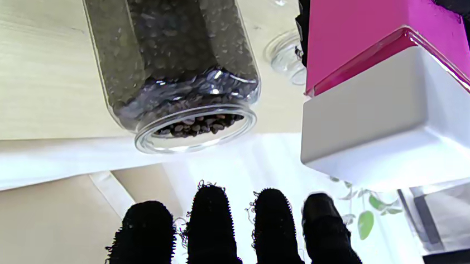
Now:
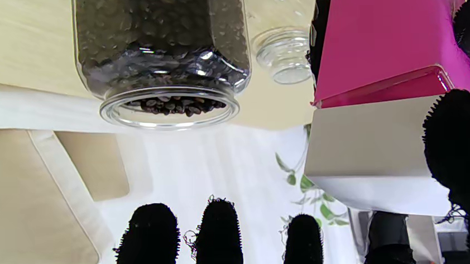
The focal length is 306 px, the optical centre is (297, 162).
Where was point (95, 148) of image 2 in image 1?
[146, 179]
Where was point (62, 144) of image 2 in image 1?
[119, 180]
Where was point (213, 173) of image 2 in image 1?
[256, 184]
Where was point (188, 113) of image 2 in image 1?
[213, 131]
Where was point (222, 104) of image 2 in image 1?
[241, 116]
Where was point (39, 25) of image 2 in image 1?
[79, 81]
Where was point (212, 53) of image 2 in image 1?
[220, 71]
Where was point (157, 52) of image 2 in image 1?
[170, 81]
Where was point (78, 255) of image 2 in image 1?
out of view
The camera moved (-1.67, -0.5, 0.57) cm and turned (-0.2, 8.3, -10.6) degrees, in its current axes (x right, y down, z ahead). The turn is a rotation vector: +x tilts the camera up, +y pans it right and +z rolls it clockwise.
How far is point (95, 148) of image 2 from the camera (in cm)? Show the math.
Match in image 1: (146, 179)
Lens distortion: small
With the camera's turn undone = (146, 179) rotated by (0.2, -8.3, 10.6) degrees = (86, 144)
Parallax in x = 86 - 95 = -9 px, too small to triangulate
Depth by eye ≈ 50.8 cm
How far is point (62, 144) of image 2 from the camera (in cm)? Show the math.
Match in image 1: (119, 180)
Lens distortion: small
With the camera's turn undone = (119, 180) rotated by (0.2, -8.3, 10.6) degrees = (54, 140)
Parallax in x = 54 - 62 = -8 px, too small to triangulate
Depth by eye ≈ 46.9 cm
